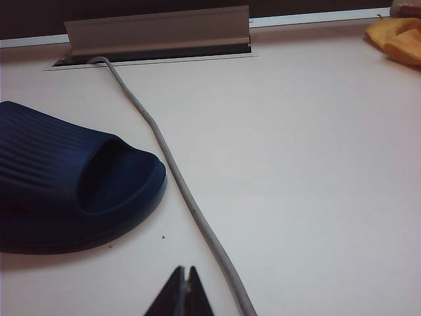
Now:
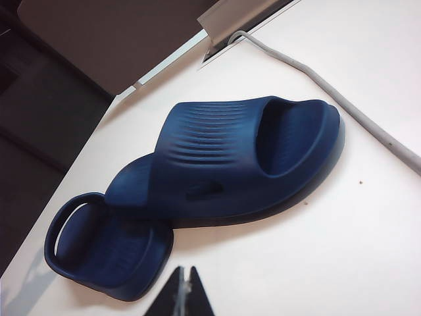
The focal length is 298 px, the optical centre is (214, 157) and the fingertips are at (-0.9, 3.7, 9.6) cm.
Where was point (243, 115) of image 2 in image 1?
[79, 143]
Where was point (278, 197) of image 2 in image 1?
[86, 234]
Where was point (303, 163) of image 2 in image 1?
[120, 208]
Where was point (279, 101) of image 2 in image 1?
[120, 142]
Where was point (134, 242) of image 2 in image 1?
out of view
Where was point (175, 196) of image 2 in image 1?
out of view
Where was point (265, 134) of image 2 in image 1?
[95, 169]
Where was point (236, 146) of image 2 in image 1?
[60, 172]
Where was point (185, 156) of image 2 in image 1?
out of view
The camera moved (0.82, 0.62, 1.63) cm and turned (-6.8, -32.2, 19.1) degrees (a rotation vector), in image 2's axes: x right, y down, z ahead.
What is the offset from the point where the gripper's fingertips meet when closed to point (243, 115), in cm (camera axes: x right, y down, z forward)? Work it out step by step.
Same point in image 1: (79, 143)
Lens distortion: small
Without the rotation = (79, 143) rotated by (6.8, 32.2, -19.1) degrees = (249, 124)
Disparity in y = 124 - 115 = 9 px, too small to triangulate
Estimated depth ≈ 26.4 cm
Right of the camera = (x - centre x) · depth / focal length = (243 - 214) · 26.4 / 298 = 2.6 cm
Down from the camera = (y - centre y) · depth / focal length = (115 - 157) · 26.4 / 298 = -3.7 cm
From the fingertips = (right, down, depth) - fingertips = (2.6, -3.7, 26.4) - (-0.9, 3.7, 9.6) = (3.5, -7.4, 16.8) cm
Between the fingers? no
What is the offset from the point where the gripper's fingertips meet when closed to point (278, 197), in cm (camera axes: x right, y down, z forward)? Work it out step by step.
Same point in image 1: (86, 234)
Lens distortion: small
Without the rotation = (86, 234) rotated by (6.8, 32.2, -19.1) degrees = (283, 202)
Disparity in x = 283 - 278 = 5 px, too small to triangulate
Estimated depth ≈ 23.2 cm
Right of the camera = (x - centre x) · depth / focal length = (278 - 214) · 23.2 / 298 = 5.0 cm
Down from the camera = (y - centre y) · depth / focal length = (197 - 157) · 23.2 / 298 = 3.1 cm
From the fingertips = (right, down, depth) - fingertips = (5.0, 3.1, 23.2) - (-0.9, 3.7, 9.6) = (5.9, -0.6, 13.6) cm
Between the fingers? no
